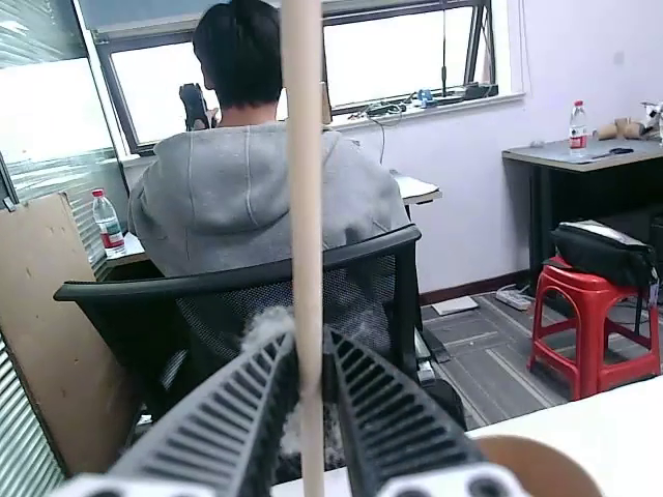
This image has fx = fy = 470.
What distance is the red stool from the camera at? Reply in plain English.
The picture puts the red stool at a depth of 129.2 cm.

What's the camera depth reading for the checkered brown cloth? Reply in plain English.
I can't answer that: there isn't a checkered brown cloth in the photo.

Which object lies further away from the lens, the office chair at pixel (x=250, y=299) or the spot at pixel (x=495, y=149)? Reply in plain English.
Seen from the camera, of the office chair at pixel (x=250, y=299) and the spot at pixel (x=495, y=149) the further one is the spot at pixel (x=495, y=149).

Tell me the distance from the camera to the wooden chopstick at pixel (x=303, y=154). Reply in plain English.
The camera is separated from the wooden chopstick at pixel (x=303, y=154) by 10.6 cm.

